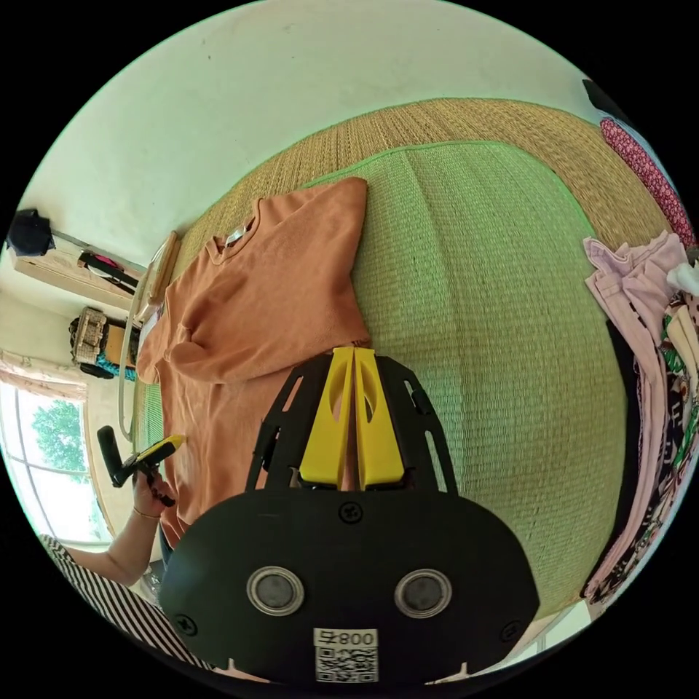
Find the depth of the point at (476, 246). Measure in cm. roughly 19.1 cm
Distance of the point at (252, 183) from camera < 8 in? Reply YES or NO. NO
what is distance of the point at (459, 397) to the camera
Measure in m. roughly 0.178 m
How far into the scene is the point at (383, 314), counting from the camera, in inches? roughly 8.9 in
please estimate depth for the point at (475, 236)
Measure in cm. roughly 19.3 cm
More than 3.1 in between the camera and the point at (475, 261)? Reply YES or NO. YES
